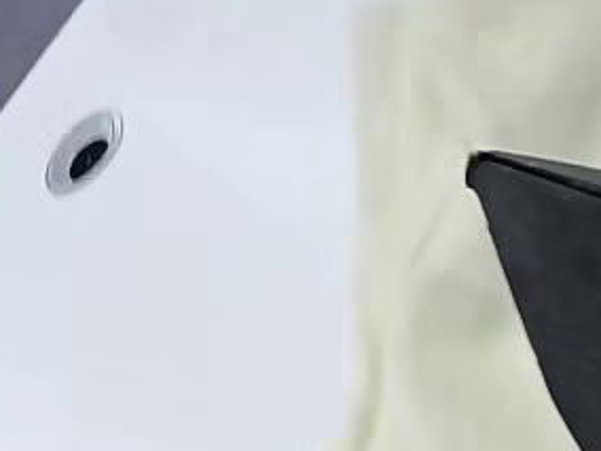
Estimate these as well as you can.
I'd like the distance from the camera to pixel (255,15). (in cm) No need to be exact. 35
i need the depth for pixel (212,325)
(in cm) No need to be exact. 25
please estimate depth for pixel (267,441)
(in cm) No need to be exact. 22
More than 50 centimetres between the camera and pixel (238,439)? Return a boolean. False
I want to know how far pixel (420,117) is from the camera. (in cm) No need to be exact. 25
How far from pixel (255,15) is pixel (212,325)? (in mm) 181
